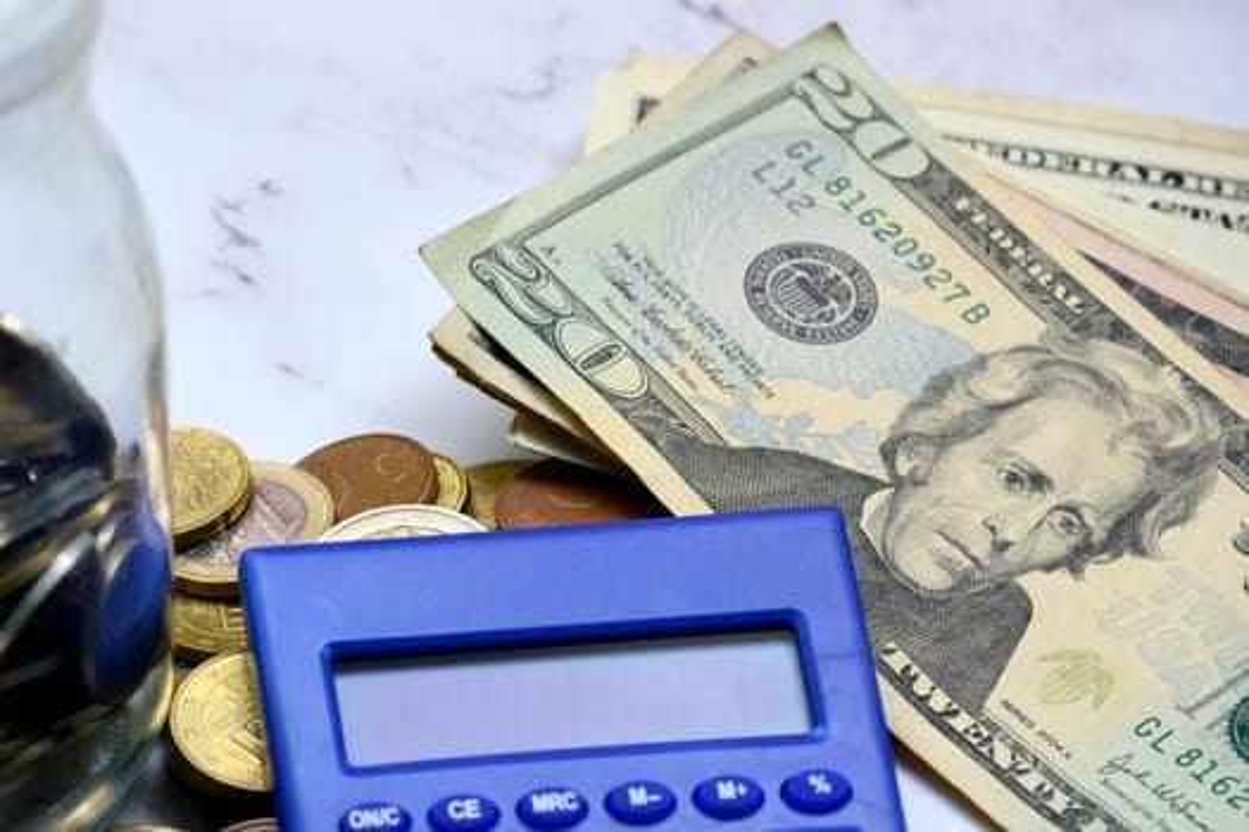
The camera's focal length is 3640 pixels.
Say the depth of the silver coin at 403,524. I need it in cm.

46.9cm

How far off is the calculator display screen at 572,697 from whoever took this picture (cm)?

43.9cm

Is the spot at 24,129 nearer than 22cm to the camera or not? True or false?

false

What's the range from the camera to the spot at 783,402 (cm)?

48.9cm

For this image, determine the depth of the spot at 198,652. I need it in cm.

46.0cm

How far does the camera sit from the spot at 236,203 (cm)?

52.5cm

